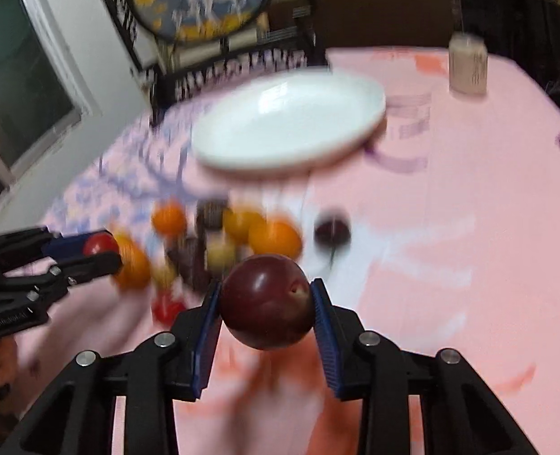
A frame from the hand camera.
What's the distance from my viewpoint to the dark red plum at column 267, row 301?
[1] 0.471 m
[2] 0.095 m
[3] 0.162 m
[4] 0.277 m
2
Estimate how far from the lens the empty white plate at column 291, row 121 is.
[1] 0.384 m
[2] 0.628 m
1
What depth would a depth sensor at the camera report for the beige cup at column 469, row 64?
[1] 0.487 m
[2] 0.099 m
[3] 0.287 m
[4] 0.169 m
3
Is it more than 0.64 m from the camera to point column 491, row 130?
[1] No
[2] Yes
1
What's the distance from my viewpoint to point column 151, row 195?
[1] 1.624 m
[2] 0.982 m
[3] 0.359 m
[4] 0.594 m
3
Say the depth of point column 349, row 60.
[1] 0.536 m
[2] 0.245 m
1
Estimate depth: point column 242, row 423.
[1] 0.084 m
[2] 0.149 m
2
